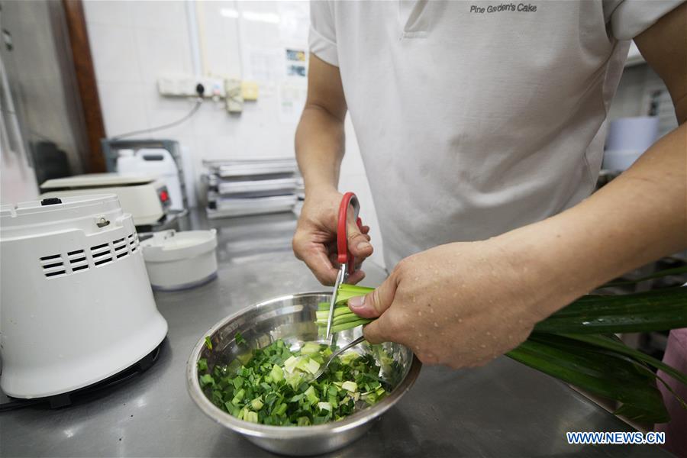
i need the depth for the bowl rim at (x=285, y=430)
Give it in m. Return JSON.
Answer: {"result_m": 0.350}
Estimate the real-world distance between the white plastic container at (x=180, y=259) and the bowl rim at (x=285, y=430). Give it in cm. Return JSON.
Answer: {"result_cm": 50.0}
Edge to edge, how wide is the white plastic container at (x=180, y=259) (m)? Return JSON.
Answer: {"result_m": 0.141}
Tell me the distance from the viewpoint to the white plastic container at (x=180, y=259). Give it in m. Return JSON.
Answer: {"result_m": 0.754}
